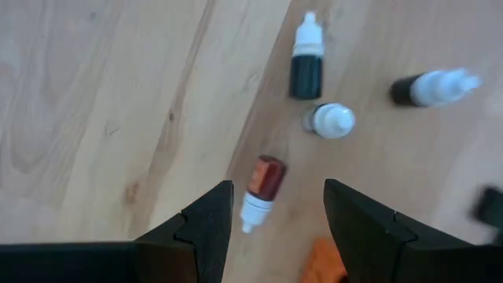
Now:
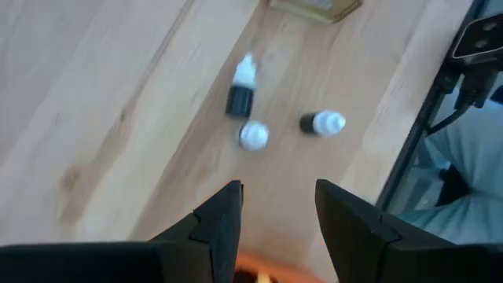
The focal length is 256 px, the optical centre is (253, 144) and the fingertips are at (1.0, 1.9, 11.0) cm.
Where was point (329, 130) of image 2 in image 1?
[443, 98]
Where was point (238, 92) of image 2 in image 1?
[304, 64]
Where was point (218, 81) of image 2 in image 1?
[275, 54]
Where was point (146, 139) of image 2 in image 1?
[200, 140]
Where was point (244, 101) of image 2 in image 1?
[313, 75]
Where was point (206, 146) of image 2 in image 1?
[270, 139]
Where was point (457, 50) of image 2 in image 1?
out of view
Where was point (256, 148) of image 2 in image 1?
[338, 134]
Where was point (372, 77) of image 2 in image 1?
out of view
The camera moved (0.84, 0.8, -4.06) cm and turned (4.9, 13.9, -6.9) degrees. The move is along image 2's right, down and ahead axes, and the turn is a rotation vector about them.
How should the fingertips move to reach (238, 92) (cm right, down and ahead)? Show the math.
Same point in image 1: (304, 64)
Lens distortion: small
With the camera's turn undone = (304, 64) rotated by (-4.9, -13.9, 6.9) degrees = (248, 92)
Shift in x = 248 - 238 = 10 px
Pixels from centre = 248 - 253 = -5 px
Depth = (focal length * move right - pixels from centre * move ahead) / shift = (256 * 0.84 - (-5) * (-4.06)) / 10 = (215.04 - 20.3) / 10 = 194.74 / 10 = 19.5 cm
Right of the camera = (x - centre x) * depth / focal length = (238 - 253) * 19.5 / 256 = -1.1 cm
Down from the camera = (y - centre y) * depth / focal length = (92 - 144) * 19.5 / 256 = -4.0 cm
From the fingertips = (right, down, depth) - fingertips = (-1.1, -4.0, 19.5) - (1.0, 1.9, 11.0) = (-2.1, -5.9, 8.5) cm
Between the fingers? no
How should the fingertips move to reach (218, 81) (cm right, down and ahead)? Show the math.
Same point in image 1: (275, 54)
Lens distortion: small
With the camera's turn undone = (275, 54) rotated by (-4.9, -13.9, 6.9) degrees = (222, 77)
Shift in x = 222 - 218 = 4 px, too small to triangulate
Depth ~ 20.0 cm
Right of the camera = (x - centre x) * depth / focal length = (218 - 253) * 20.0 / 256 = -2.7 cm
Down from the camera = (y - centre y) * depth / focal length = (81 - 144) * 20.0 / 256 = -4.9 cm
From the fingertips = (right, down, depth) - fingertips = (-2.7, -4.9, 20.0) - (1.0, 1.9, 11.0) = (-3.7, -6.8, 9.0) cm
Between the fingers? no
